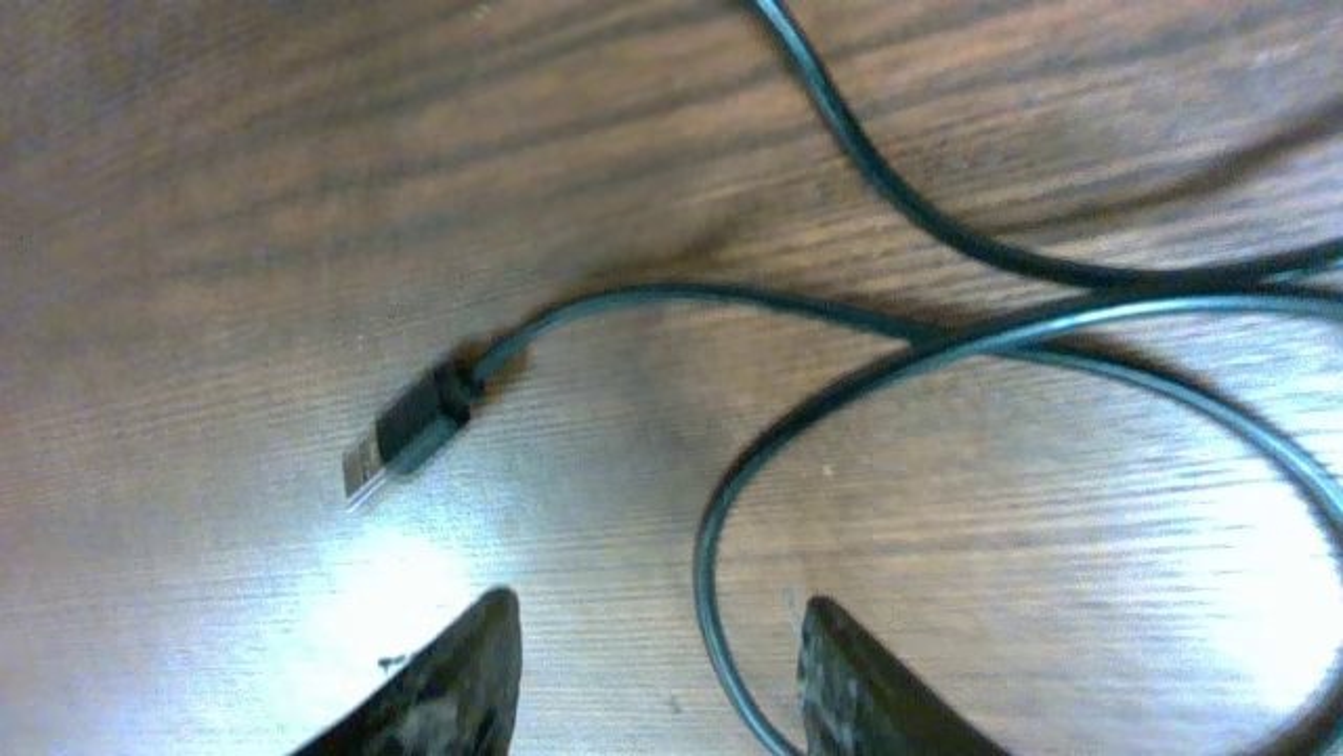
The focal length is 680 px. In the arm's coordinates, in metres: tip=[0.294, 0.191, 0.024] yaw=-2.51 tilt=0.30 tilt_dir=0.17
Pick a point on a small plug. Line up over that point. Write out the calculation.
Small plug: at (427, 416)
Spot straight below the gripper: (710, 521)
Gap right in the image ≈ -0.049 m
Gap up in the image ≈ 0.019 m
Image right, in the arm's axes = (cos(yaw), sin(yaw)) = (cos(-2.51), sin(-2.51)) = (-0.807, -0.590)
Image up, in the arm's axes = (-sin(yaw), cos(yaw)) = (0.590, -0.807)
Move = gap right * image right + gap up * image up = -0.049 * (-0.807, -0.590) + 0.019 * (0.590, -0.807) = (0.051, 0.014) m
New position = tip + move = (0.294, 0.191) + (0.051, 0.014) = (0.345, 0.205) m
Distance to move = sqrt(0.051^2 + 0.014^2) = 0.053 m
Lined up before moving (within 0.02 m)? 0.053 >= 0.02, so no
